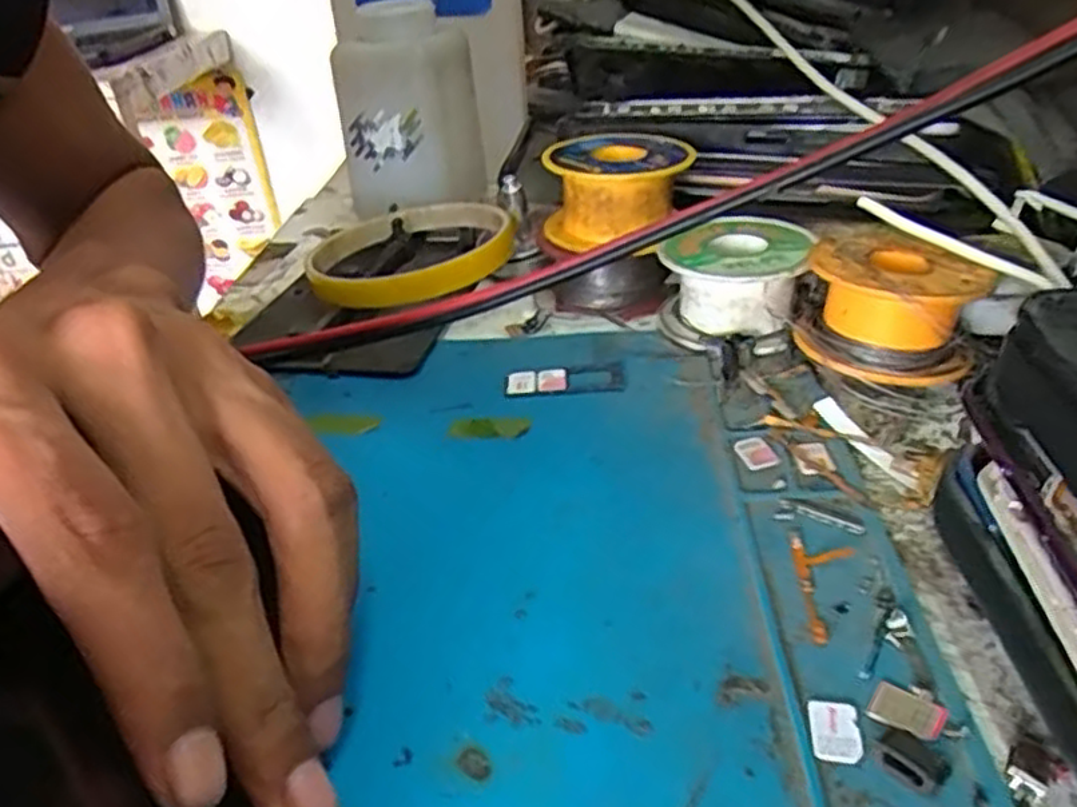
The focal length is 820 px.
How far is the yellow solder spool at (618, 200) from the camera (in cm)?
30.5
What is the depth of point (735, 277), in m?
0.270
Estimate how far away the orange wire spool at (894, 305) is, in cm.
25.8
